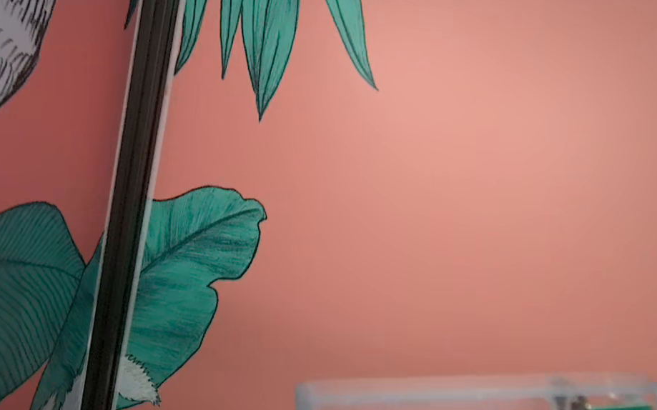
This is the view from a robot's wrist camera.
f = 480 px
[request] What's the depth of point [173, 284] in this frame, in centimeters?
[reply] About 60.4cm
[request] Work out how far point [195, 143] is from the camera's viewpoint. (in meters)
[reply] About 0.577m
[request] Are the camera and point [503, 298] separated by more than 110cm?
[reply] No
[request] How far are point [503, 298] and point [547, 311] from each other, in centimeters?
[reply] About 4.9cm
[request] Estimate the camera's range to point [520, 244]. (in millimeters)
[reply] About 551mm
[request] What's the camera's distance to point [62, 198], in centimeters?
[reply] About 46.6cm
